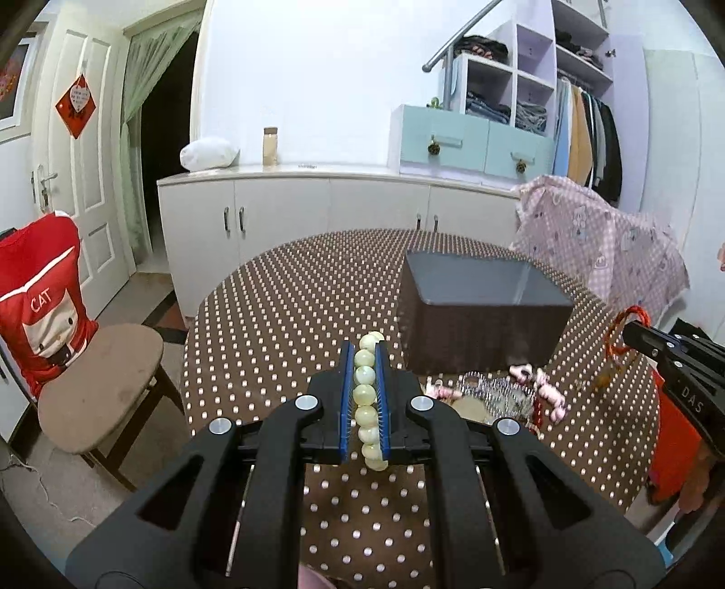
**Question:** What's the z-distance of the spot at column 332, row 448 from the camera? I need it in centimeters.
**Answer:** 6.5

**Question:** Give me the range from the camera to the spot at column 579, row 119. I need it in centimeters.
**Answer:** 84.3

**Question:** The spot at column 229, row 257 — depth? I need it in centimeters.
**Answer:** 107.8

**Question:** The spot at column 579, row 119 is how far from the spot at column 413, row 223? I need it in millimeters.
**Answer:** 990

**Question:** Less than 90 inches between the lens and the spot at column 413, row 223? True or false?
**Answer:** True

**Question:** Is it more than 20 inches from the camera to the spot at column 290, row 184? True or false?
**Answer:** True

